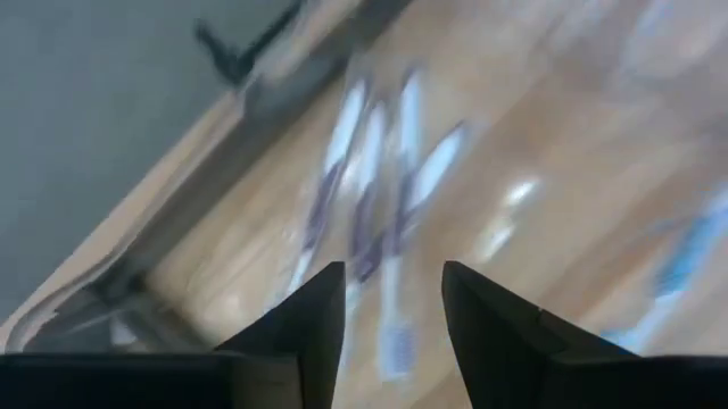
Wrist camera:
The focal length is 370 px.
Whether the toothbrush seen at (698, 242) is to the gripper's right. Yes.
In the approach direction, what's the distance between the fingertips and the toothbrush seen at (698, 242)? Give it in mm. 112
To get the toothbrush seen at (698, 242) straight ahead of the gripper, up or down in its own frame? down
